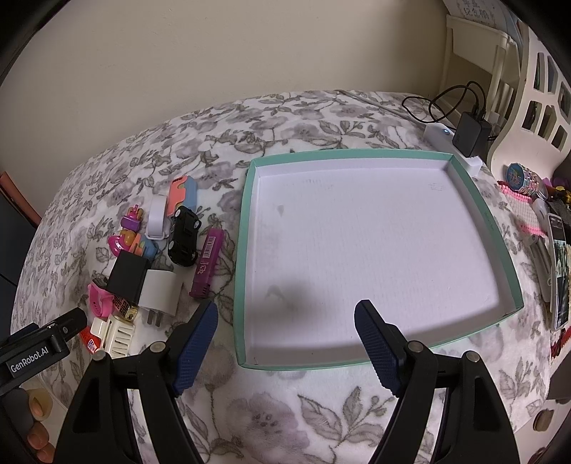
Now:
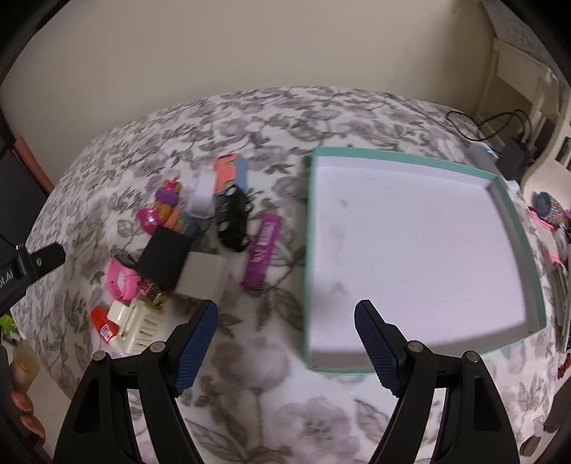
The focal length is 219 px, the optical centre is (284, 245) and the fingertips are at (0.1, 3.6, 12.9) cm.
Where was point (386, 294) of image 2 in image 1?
[329, 291]
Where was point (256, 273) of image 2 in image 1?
[202, 283]
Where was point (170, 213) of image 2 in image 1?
[134, 237]
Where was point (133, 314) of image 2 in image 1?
[110, 328]
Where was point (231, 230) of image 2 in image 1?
[179, 248]
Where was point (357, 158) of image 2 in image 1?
[295, 162]
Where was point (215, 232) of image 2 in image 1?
[167, 251]
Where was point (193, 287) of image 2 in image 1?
[150, 300]
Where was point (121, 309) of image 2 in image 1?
[100, 324]
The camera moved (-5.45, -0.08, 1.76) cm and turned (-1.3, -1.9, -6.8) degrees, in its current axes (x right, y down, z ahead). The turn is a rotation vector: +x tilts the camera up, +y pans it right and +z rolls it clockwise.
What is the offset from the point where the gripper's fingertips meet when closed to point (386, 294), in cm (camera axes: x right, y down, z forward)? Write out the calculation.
Match in image 1: (329, 291)
Lens distortion: too large to triangulate
Depth ≈ 17.5 cm
Right of the camera ≈ 9.0 cm
Down from the camera ≈ 4.3 cm
From the fingertips = (right, down, depth) − fingertips = (9.0, 4.3, 17.5) − (0.1, 3.6, 12.9) = (8.9, 0.7, 4.6) cm
Between the fingers? no
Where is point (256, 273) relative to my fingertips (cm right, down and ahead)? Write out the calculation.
Match in image 1: (202, 283)
Lens distortion: too large to triangulate
Depth ≈ 19.0 cm
Right of the camera = (x − centre x) × depth ÷ focal length = (256 − 284) × 19.0 ÷ 219 = -2.4 cm
Down from the camera = (y − centre y) × depth ÷ focal length = (273 − 245) × 19.0 ÷ 219 = 2.4 cm
From the fingertips = (right, down, depth) − fingertips = (-2.4, 2.4, 19.0) − (0.1, 3.6, 12.9) = (-2.5, -1.2, 6.1) cm
Between the fingers? no
